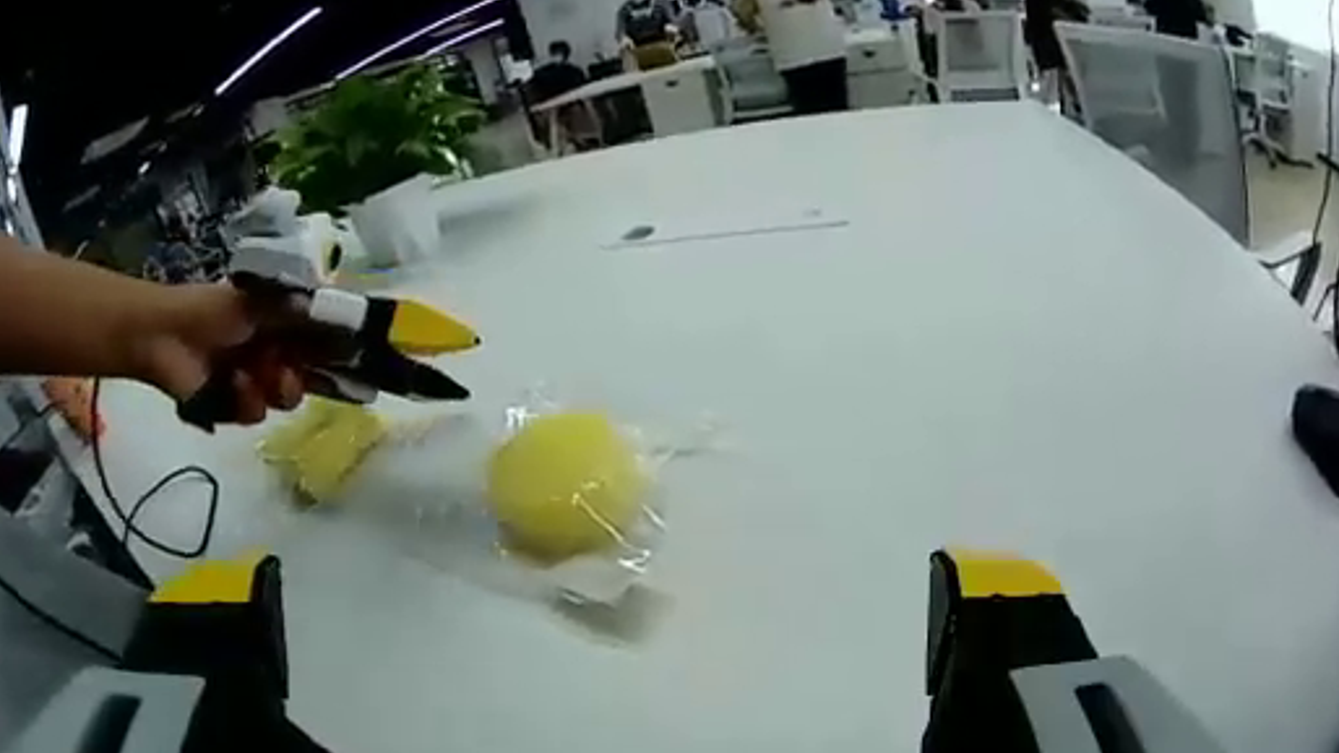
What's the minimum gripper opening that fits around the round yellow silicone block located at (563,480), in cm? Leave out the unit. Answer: 8.6
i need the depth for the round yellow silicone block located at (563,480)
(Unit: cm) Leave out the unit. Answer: 27.1
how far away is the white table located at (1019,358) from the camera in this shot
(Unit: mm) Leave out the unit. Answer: 284
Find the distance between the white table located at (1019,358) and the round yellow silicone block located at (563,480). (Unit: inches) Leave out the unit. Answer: 11.7
